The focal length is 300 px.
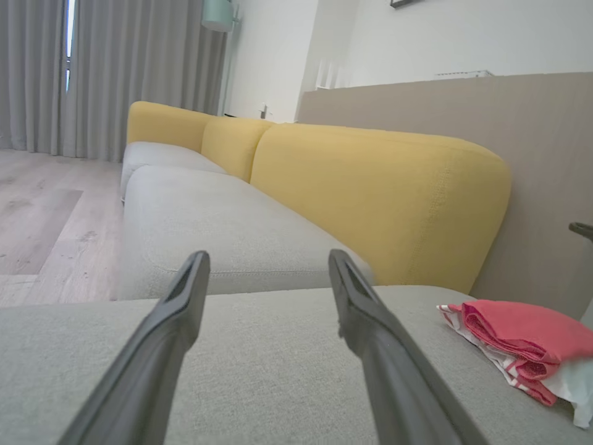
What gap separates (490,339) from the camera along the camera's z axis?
0.375 metres

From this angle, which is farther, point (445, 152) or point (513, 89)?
point (513, 89)

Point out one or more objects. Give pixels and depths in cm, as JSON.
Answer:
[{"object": "yellow backrest", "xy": [377, 198], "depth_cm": 84.2}]

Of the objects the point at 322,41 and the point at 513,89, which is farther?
the point at 322,41

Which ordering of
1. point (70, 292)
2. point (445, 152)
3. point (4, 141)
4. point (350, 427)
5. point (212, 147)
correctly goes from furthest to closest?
point (4, 141)
point (212, 147)
point (70, 292)
point (445, 152)
point (350, 427)

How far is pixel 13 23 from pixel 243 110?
7.088 ft

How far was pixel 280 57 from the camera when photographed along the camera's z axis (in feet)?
6.986

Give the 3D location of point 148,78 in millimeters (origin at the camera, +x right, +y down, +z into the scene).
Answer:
(-1534, -1505, 3030)

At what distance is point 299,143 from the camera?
1.250m

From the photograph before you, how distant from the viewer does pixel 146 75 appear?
300.9cm

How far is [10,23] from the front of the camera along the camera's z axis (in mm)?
2344

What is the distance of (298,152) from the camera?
124.2 cm

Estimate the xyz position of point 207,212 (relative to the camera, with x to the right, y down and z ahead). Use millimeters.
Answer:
(-228, -27, 760)

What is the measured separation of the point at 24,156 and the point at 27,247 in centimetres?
212.0

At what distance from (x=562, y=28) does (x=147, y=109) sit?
8.221ft

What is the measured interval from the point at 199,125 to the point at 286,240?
2192mm

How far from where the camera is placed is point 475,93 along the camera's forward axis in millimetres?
962

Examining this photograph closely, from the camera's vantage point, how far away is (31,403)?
0.178 m
